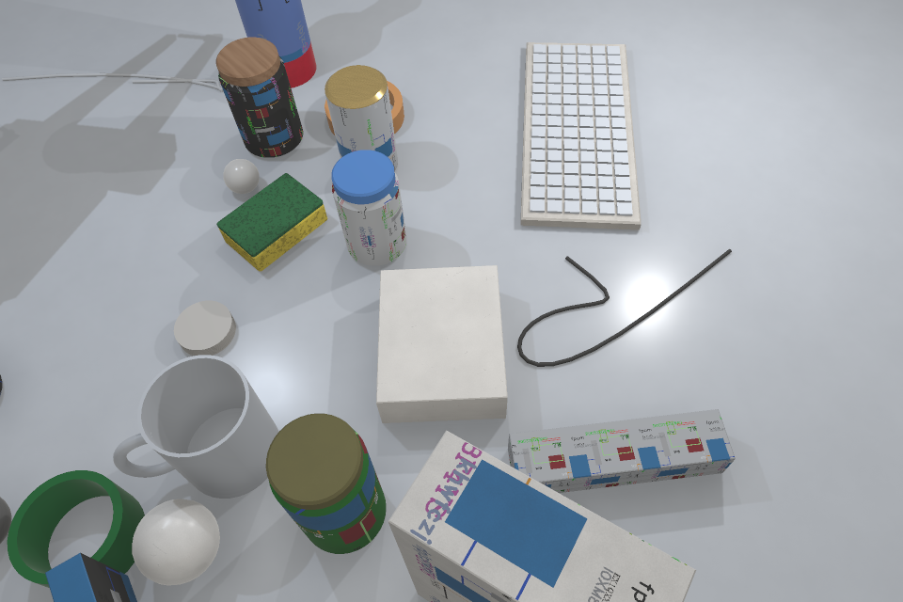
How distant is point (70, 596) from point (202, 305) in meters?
0.300

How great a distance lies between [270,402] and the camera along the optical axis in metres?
0.670

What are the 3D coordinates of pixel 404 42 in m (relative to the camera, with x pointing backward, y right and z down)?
(-0.952, -0.064, -0.353)

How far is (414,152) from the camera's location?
84.1cm

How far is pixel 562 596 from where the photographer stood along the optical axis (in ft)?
1.184

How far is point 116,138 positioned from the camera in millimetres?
871

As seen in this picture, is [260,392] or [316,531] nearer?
[316,531]

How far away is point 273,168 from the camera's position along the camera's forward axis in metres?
0.835

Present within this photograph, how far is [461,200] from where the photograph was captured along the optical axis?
79.8 cm

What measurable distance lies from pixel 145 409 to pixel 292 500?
0.550 ft

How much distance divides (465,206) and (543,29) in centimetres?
33.1

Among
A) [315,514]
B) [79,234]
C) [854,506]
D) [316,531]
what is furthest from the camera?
[79,234]

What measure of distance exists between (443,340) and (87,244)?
1.426 ft

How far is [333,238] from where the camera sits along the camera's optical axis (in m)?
0.775

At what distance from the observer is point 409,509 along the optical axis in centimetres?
38.8

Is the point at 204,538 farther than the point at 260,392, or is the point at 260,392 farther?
the point at 260,392

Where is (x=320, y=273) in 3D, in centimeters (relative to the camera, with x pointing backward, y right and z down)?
(-75.0, -14.1, -3.0)
